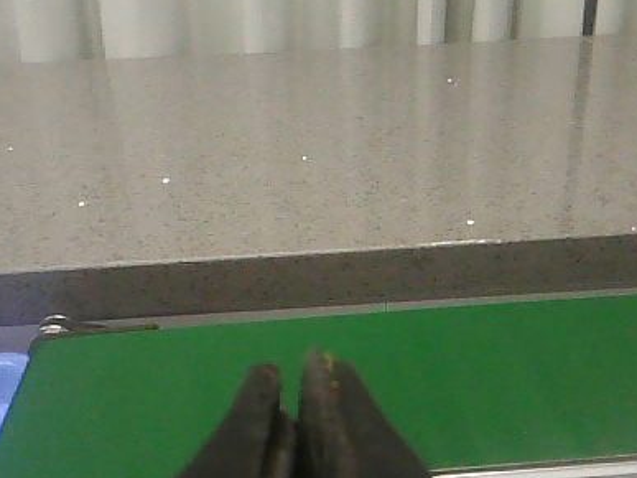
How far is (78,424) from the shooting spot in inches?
16.85

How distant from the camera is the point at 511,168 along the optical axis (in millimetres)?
685

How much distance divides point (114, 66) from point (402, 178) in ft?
1.862

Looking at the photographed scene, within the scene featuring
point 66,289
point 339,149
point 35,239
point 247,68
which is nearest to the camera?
point 66,289

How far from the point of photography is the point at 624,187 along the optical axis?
2.097ft

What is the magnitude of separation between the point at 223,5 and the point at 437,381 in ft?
2.700

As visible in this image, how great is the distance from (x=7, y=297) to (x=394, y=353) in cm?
26.5

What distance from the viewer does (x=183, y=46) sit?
3.791ft

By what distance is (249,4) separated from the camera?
1.112 metres

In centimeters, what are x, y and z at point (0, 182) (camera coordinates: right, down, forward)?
(-27.4, -4.9, 69.3)

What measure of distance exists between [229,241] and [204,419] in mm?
170

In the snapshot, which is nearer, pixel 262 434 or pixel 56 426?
pixel 262 434

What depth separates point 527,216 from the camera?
0.592 metres

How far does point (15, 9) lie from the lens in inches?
43.11

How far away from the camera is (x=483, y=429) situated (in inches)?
16.32

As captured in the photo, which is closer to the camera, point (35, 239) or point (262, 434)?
point (262, 434)

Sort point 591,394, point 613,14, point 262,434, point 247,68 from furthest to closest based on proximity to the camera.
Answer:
point 613,14 > point 247,68 > point 591,394 > point 262,434

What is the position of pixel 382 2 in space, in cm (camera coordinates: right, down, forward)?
(9.1, -33.6, 115.1)

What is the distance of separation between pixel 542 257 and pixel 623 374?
0.128m

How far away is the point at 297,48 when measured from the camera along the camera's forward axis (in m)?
1.167

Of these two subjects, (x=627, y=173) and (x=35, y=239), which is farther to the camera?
(x=627, y=173)

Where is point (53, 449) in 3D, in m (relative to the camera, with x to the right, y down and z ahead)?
(-0.135, 0.107, 0.411)

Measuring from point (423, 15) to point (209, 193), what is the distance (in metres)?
0.610
